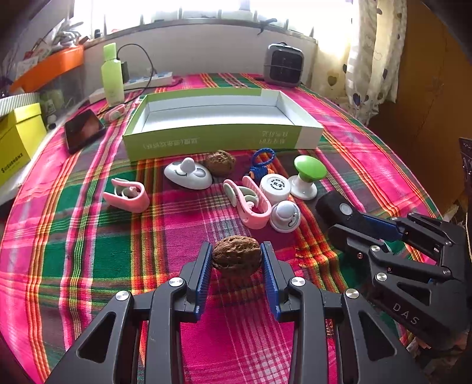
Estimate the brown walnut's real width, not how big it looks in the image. 29mm
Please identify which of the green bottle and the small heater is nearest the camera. the green bottle
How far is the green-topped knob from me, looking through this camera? 152mm
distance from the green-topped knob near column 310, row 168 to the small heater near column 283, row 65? 437mm
